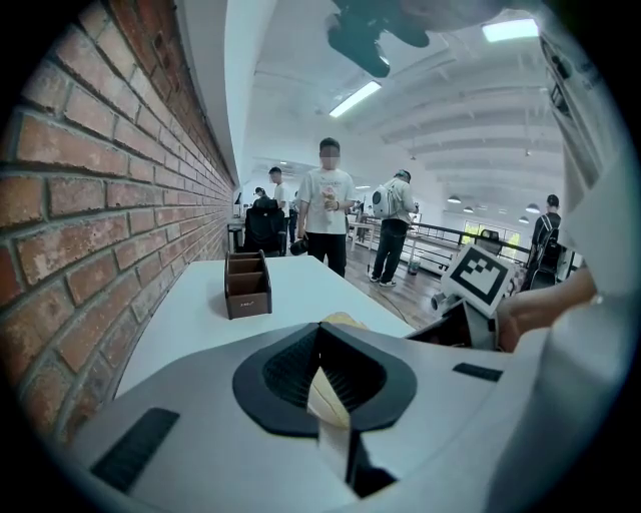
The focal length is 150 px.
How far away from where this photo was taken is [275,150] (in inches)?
107.90

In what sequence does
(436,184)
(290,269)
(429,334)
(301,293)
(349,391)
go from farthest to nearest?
(436,184) → (290,269) → (301,293) → (429,334) → (349,391)

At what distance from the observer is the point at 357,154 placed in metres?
3.494

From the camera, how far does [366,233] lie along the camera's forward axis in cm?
428.5

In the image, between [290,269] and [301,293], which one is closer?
[301,293]

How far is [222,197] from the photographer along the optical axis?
1394mm

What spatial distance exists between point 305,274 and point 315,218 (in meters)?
0.770

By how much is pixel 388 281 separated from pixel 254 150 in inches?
135.98

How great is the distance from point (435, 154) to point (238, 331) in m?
5.871

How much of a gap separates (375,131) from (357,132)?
48.5cm

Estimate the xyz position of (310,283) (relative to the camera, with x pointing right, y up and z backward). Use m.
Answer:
(-0.029, -0.101, -0.512)

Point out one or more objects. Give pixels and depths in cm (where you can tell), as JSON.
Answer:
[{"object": "bread", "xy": [341, 321]}, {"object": "brick wall", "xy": [90, 200]}, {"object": "box", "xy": [247, 286], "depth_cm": 33.5}]

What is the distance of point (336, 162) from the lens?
1.165 metres

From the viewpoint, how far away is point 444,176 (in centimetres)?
427.1

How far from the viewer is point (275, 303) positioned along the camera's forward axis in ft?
1.256

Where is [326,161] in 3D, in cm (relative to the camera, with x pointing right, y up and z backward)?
(5.4, 77.4, -114.7)

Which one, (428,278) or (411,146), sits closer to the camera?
(428,278)

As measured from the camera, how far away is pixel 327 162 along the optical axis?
1150mm
